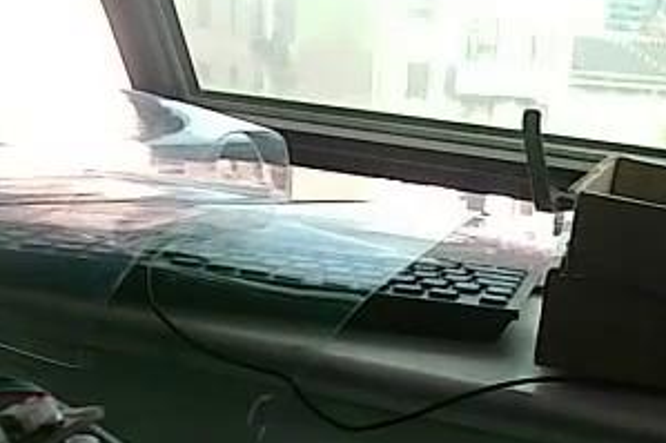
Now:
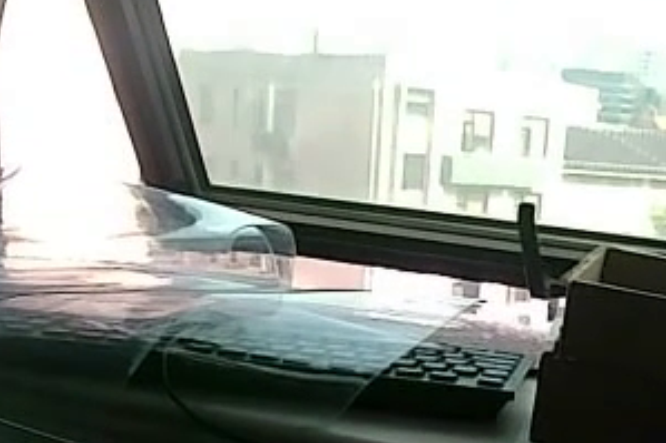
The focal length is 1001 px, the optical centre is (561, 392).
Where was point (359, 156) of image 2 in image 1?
[361, 63]
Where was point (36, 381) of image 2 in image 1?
[14, 296]
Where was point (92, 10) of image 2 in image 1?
out of view
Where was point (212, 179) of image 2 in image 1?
[204, 84]
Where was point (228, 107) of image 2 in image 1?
[217, 9]
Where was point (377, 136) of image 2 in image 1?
[379, 43]
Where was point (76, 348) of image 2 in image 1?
[55, 261]
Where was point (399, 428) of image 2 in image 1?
[397, 349]
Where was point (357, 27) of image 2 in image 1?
out of view
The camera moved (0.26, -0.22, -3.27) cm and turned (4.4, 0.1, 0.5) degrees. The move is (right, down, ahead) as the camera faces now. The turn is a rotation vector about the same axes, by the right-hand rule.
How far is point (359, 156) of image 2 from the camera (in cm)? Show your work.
In image 1: (361, 63)
Lens distortion: small
With the camera's turn undone = (361, 63) rotated by (-4.4, -0.1, -0.5) degrees = (361, 148)
Disparity in y = 148 − 156 = -8 px, too small to triangulate
Depth ≈ 112.5 cm
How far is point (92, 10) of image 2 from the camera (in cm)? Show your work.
In image 1: out of view, so can't triangulate
Depth ≈ 109.9 cm
